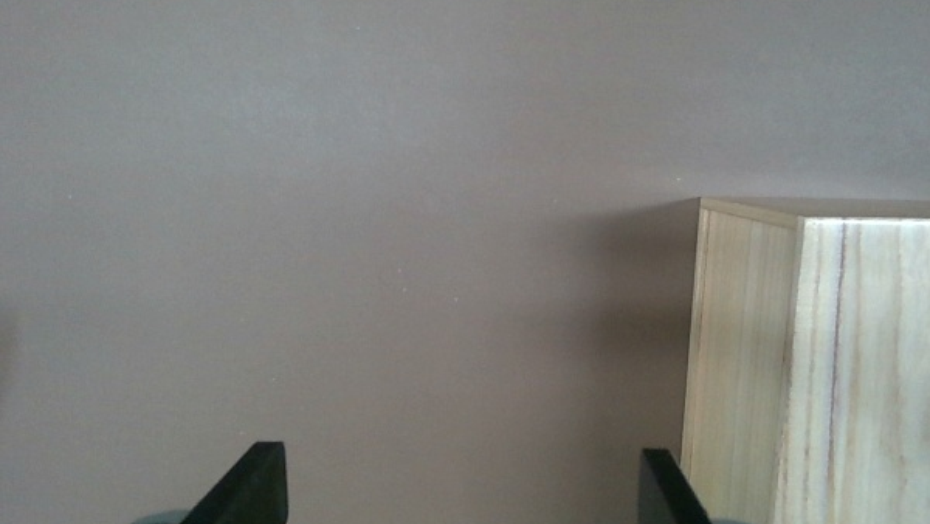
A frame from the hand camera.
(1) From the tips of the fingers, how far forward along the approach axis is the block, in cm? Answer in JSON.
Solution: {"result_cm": 26.2}
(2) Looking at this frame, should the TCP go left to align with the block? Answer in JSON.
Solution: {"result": false}
